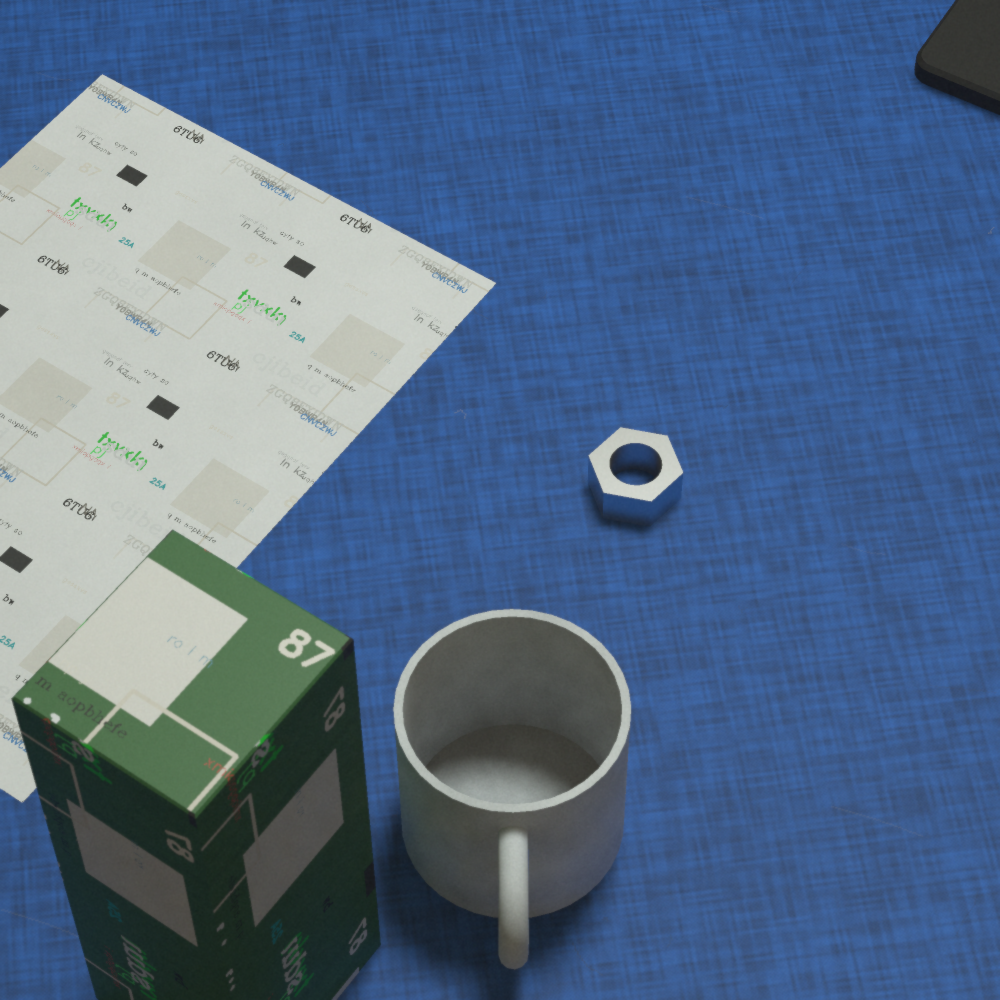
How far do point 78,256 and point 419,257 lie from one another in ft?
0.464

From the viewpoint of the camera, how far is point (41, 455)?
1.079 metres

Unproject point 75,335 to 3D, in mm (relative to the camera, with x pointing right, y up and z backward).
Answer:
(-172, 67, -1114)

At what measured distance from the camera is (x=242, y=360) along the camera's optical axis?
1106 mm

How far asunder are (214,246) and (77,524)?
148 mm

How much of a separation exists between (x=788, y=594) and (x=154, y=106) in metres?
0.363

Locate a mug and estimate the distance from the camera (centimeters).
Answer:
[512, 744], 99.6 centimeters

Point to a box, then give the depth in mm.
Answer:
(206, 788), 766 mm

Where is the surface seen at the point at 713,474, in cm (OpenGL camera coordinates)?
(8.3, 1.0, -107.2)

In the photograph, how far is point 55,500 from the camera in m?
1.066

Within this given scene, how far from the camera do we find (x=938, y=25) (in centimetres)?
120.1

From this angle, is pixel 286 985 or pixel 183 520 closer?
pixel 286 985

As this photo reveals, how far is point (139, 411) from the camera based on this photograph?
1.091m

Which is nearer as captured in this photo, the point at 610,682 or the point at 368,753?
the point at 610,682

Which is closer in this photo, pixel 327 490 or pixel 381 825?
pixel 381 825

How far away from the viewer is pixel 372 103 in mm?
1190

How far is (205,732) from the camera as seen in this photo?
2.547 ft

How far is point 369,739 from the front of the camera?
1002mm

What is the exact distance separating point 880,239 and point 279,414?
0.262 meters
